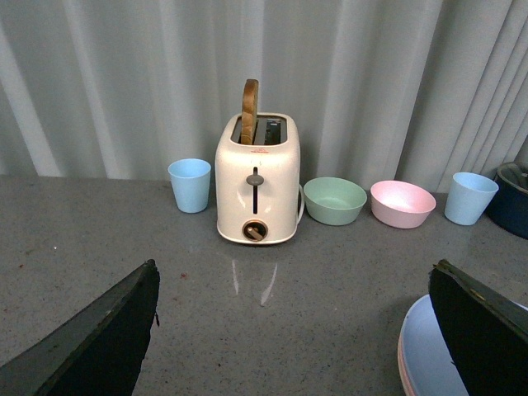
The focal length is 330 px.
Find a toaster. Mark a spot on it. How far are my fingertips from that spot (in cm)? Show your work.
Where the fingertips would meet: pixel (292, 272), depth ≈ 10.2 cm
Toaster: pixel (257, 173), depth ≈ 46.0 cm
Ahead = object depth − fingertip depth = 46.0 − 10.2 = 35.8 cm
Right of the fingertips ≈ -1.7 cm
Down from the fingertips ≈ -6.2 cm
Distance = √(ahead² + right² + down²) = √(35.8² + (-1.7)² + (-6.2)²) = 36.4 cm
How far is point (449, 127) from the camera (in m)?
0.63
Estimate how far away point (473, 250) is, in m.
0.56
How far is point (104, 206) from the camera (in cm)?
64.3
